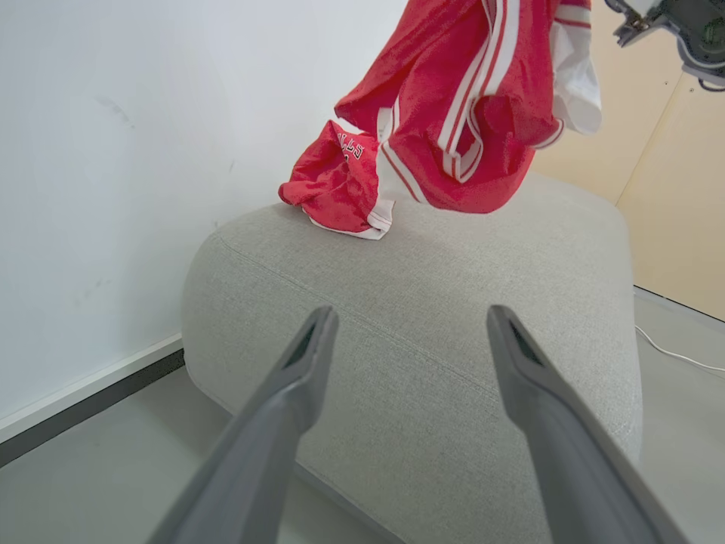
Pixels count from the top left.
Find which of pixel 223,337 and pixel 635,417 lies farther from the camera.
pixel 223,337

How far into the scene is pixel 439,73, counting from the camera?
29 centimetres

How far is pixel 635,417 from pixel 376,418?
25 centimetres

does pixel 376,418 exceed 80 centimetres in distance from the camera
Answer yes or no.
no

Do you think pixel 188,32 or pixel 711,267 is closer to the camera?
pixel 188,32

